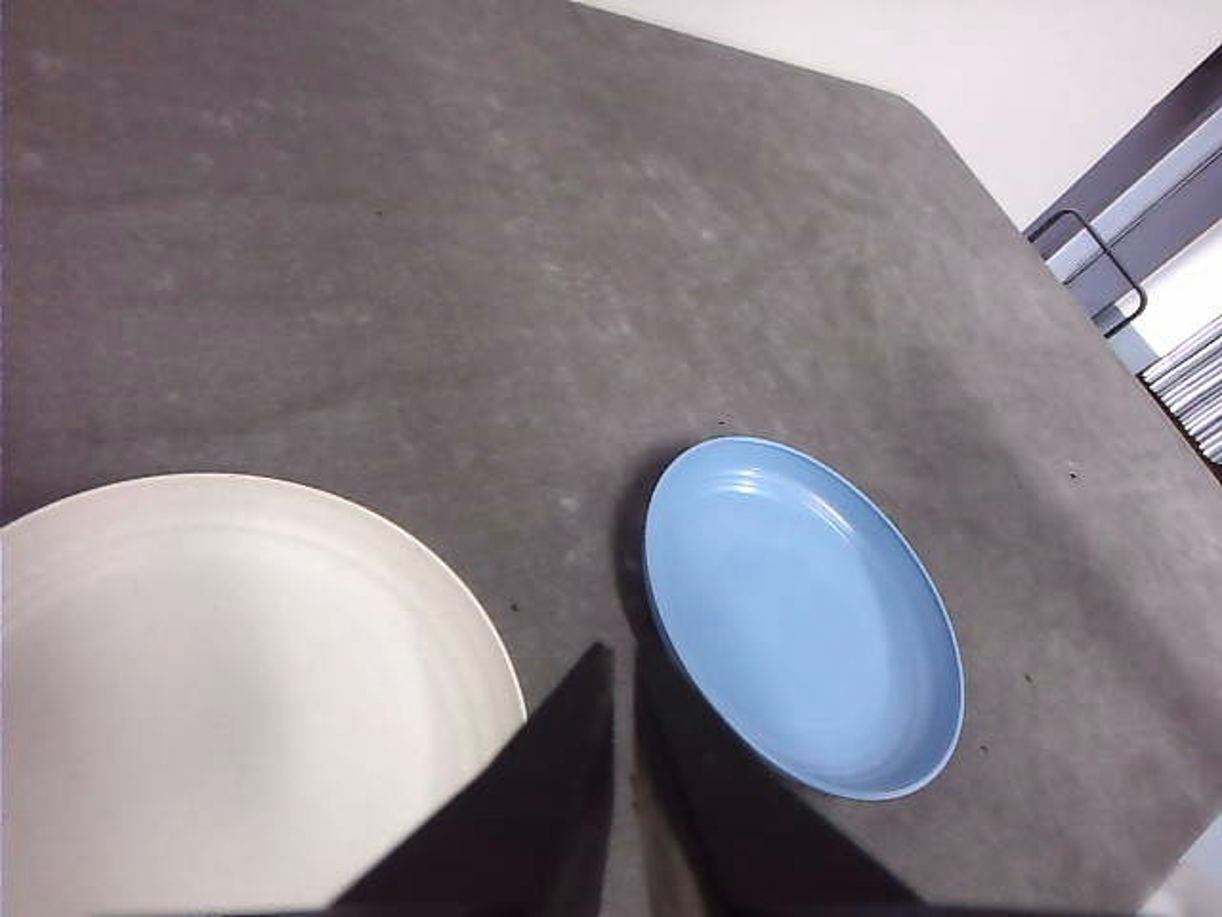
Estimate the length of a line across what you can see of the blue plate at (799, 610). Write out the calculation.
True size ≈ 19.4 cm
Opposite edges: (683, 456), (927, 781)
Apparent size = √((927 − 683)² + (781 − 456)²) = 406 px
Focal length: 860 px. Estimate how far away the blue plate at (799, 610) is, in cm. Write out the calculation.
Depth = focal length × true size ÷ apparent size = 860 × 19.4 ÷ 406 = 41.1 cm
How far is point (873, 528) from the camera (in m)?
0.501
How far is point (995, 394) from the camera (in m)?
0.745
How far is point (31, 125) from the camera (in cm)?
39.3
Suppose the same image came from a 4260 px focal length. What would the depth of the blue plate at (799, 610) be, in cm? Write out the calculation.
Depth = focal length × true size ÷ apparent size = 4260 × 19.4 ÷ 406 = 203.6 cm
